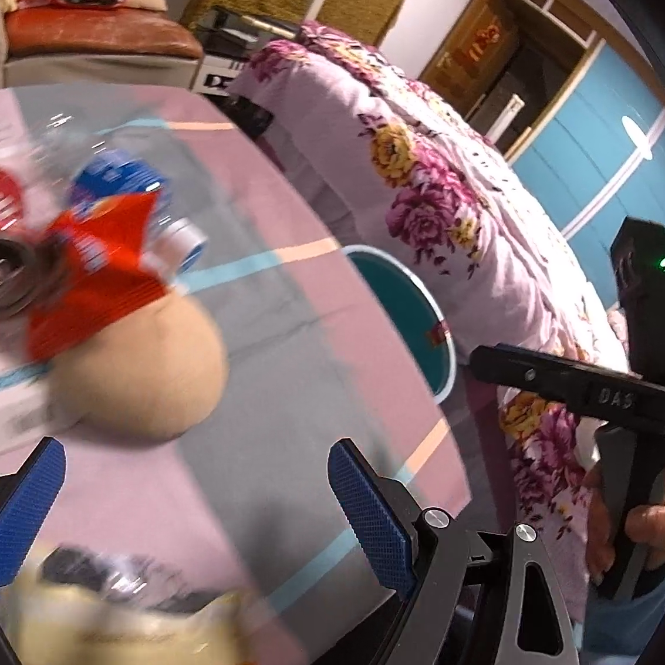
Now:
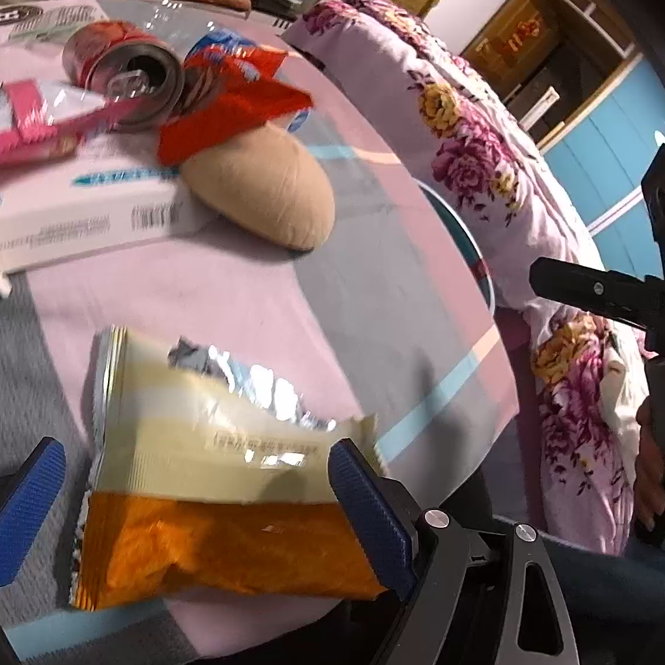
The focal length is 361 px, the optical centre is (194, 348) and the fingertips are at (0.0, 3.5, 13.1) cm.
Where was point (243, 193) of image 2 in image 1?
[101, 401]
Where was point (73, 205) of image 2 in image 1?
out of view
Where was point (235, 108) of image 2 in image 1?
[82, 307]
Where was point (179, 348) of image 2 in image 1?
[57, 554]
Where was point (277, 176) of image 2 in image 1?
[136, 375]
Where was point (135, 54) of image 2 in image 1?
out of view
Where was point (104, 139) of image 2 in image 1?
out of view
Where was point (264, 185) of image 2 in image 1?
[123, 388]
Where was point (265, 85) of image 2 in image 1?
[112, 274]
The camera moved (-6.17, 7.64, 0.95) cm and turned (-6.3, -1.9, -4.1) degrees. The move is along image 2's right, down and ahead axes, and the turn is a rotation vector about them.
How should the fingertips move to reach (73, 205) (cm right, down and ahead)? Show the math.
Match in image 1: out of view, so can't triangulate
Estimated depth ≈ 14.4 cm
Right of the camera ≈ -5.3 cm
Down from the camera ≈ -6.3 cm
Offset = (right, down, depth) − fingertips = (-5.3, -6.3, 14.4) − (0.0, 3.5, 13.1) = (-5.3, -9.8, 1.3) cm
Between the fingers? no
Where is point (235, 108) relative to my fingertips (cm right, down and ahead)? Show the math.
Match in image 1: (82, 307)
Lens distortion: too large to triangulate
Estimated depth ≈ 14.5 cm
Right of the camera ≈ 2.0 cm
Down from the camera ≈ -11.5 cm
Offset = (right, down, depth) − fingertips = (2.0, -11.5, 14.5) − (0.0, 3.5, 13.1) = (2.0, -15.0, 1.4) cm
Between the fingers? no
